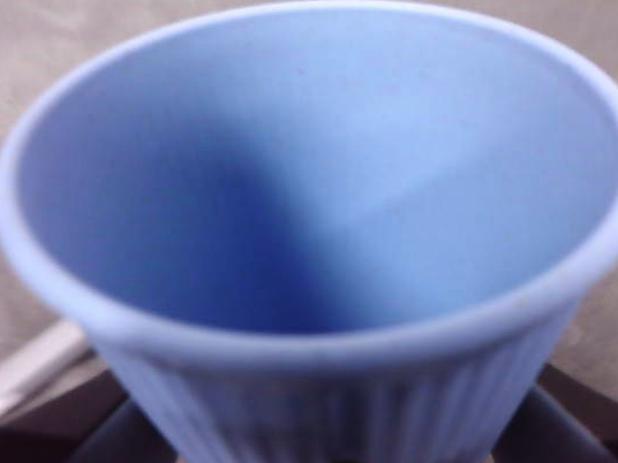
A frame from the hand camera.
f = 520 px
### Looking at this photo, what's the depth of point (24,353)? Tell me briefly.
The camera is 25.0 cm from point (24,353).

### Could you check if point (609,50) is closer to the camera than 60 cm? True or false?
true

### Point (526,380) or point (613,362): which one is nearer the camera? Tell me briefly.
The nearer one is point (526,380).

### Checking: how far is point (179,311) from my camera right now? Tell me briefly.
Somewhere near 11.1 cm.

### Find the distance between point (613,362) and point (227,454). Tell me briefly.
It's about 23.6 cm.

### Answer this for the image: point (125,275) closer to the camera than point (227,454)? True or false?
false

